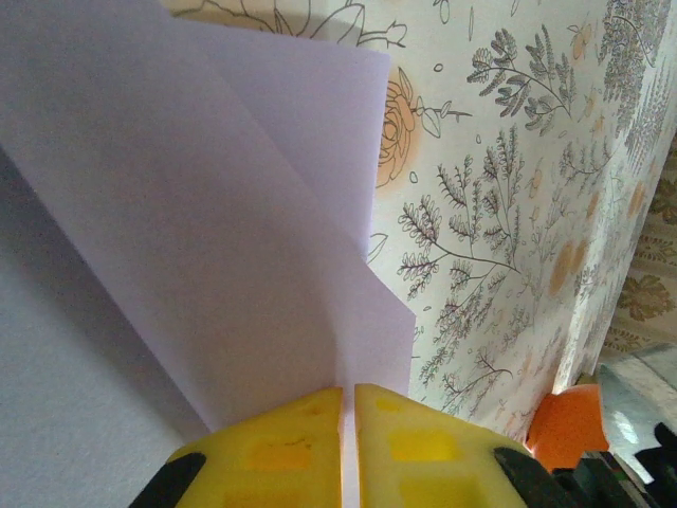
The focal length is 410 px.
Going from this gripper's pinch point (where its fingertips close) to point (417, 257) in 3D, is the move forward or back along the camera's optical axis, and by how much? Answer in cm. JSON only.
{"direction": "forward", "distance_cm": 3.7}

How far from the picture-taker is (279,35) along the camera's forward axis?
0.072 metres

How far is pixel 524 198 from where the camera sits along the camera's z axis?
18.6cm

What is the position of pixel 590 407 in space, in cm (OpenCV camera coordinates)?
(19.7, 12.1, 32.3)

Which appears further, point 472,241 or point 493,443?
point 472,241

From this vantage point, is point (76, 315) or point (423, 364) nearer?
point (76, 315)

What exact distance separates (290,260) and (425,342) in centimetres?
8.9

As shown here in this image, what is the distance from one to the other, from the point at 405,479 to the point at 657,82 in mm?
409

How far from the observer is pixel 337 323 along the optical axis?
9.2 centimetres

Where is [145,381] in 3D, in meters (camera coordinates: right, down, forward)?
(-0.035, 0.022, 0.072)

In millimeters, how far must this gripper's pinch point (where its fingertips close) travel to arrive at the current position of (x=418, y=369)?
68

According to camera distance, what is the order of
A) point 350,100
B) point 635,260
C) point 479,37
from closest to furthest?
point 350,100, point 479,37, point 635,260

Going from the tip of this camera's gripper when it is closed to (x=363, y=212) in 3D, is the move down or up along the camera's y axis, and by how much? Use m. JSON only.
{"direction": "up", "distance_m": 0.045}

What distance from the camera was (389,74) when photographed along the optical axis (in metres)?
0.097

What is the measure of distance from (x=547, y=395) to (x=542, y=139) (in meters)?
0.268

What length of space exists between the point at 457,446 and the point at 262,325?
0.041 metres

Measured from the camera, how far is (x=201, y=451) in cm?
6.5

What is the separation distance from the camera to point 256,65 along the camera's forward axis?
0.228 ft

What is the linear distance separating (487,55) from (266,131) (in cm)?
8.9

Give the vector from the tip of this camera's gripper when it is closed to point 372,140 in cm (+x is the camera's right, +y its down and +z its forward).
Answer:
(0.5, -6.1, 0.2)

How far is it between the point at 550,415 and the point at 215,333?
1.150 feet

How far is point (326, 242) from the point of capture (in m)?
0.087

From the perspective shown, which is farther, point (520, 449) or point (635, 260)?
point (635, 260)

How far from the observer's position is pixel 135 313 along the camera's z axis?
6.6 cm

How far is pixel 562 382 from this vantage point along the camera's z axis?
404 millimetres

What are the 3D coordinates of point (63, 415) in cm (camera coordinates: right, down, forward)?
(-4.4, 2.5, 6.5)

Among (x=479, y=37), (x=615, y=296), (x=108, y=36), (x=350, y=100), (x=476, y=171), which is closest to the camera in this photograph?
(x=108, y=36)
